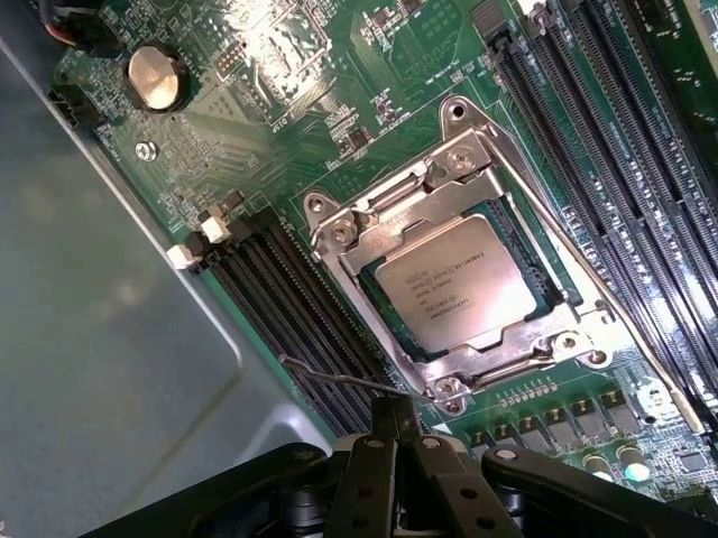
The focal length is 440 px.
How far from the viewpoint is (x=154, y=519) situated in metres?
0.075

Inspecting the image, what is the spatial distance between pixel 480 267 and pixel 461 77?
0.057 m

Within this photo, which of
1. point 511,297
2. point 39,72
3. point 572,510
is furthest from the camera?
point 39,72

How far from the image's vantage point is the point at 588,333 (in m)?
0.146

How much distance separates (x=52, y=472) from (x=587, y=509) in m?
0.128

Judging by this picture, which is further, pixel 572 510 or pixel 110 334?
pixel 110 334

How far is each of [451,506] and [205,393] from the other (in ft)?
0.374

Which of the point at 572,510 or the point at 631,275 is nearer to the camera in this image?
the point at 572,510

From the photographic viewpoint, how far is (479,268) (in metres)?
0.142

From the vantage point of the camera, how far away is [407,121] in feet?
0.451

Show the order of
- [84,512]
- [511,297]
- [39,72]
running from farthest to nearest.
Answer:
[39,72] > [511,297] > [84,512]

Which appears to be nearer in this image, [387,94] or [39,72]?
[387,94]

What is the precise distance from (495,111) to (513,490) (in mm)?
101

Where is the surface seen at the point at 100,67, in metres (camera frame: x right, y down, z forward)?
(-0.094, -0.075, 0.160)

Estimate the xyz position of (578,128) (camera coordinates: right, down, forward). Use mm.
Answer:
(62, -41, 123)

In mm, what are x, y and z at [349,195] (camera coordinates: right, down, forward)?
(-3, -27, 153)

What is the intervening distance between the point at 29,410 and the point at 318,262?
0.318ft

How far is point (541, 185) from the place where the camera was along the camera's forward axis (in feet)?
0.435

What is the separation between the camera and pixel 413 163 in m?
0.139

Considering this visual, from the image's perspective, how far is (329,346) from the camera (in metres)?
0.176

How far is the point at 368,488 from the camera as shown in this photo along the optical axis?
0.281ft

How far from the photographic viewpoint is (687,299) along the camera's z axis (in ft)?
0.434

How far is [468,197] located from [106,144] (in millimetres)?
141
